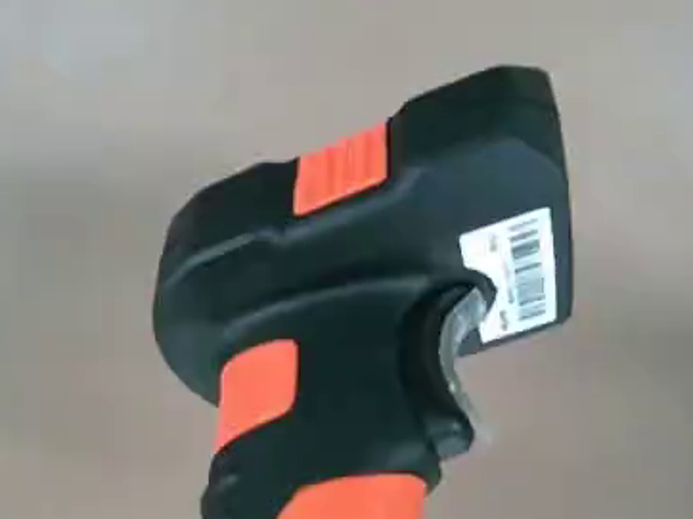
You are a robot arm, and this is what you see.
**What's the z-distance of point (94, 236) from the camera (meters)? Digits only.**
0.463

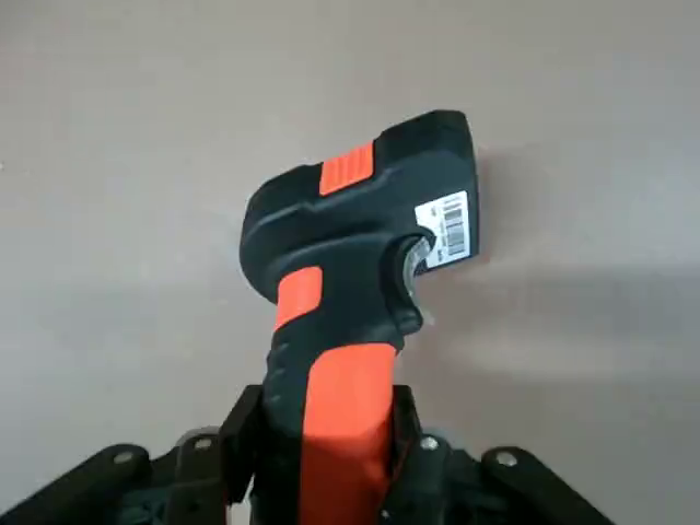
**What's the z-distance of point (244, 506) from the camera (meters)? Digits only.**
0.236

